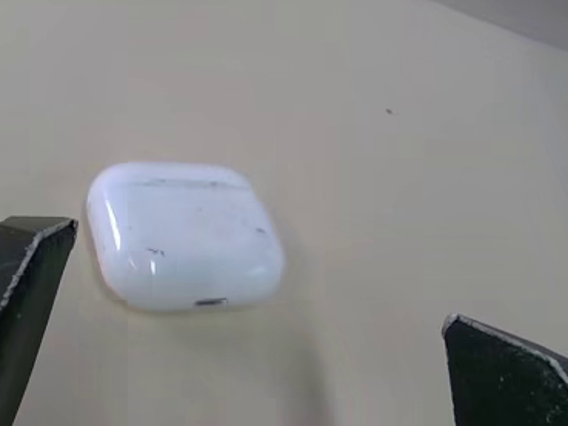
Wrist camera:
The case seen at (x=185, y=237) sits 0.15 metres from the camera.
Weighing the point at (x=307, y=268) against the point at (x=322, y=419) for camera distance, the nearer is the point at (x=322, y=419).
Of the point at (x=305, y=246) and the point at (x=154, y=257), the shallower in depth is the point at (x=154, y=257).
The distance from the camera to the point at (x=259, y=377) is 0.14 metres.
The depth at the point at (x=120, y=279) is 0.14 metres.
A straight line from the case seen at (x=185, y=237) to the point at (x=154, y=257) would be 0.01 metres long.
